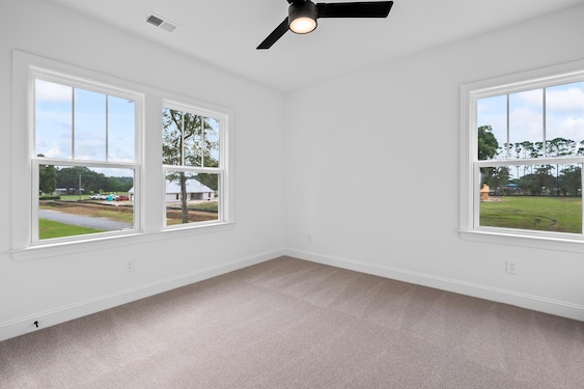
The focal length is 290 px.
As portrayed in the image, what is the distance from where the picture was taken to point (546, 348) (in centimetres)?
218

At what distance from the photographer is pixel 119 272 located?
288 cm

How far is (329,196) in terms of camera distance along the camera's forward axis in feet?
14.0

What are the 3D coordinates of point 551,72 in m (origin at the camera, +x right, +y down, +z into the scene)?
(2.39, -1.13, 2.66)

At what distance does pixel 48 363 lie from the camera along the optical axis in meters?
1.96

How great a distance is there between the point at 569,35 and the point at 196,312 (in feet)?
13.8

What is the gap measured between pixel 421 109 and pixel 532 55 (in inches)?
41.8

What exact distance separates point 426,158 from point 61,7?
12.8 feet

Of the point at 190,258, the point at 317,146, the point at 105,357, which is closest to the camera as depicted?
the point at 105,357

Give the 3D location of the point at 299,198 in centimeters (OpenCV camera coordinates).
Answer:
(11, 6, 464)

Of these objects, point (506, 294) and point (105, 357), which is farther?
point (506, 294)

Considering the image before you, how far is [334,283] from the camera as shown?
11.5ft

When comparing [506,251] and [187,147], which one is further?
[187,147]

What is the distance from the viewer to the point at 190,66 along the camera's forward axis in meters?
3.42

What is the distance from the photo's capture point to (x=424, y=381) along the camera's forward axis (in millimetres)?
1824

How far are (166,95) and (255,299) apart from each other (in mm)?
2437

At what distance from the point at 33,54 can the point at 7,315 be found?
209 centimetres

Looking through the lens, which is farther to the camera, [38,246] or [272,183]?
[272,183]

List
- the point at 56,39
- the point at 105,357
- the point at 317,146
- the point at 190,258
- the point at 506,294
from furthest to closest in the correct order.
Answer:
the point at 317,146 → the point at 190,258 → the point at 506,294 → the point at 56,39 → the point at 105,357

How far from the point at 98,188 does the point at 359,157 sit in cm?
308

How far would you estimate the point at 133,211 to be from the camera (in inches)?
122

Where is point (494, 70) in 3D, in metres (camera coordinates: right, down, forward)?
(2.07, -1.28, 2.95)

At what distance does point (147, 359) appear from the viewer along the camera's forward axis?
200 cm
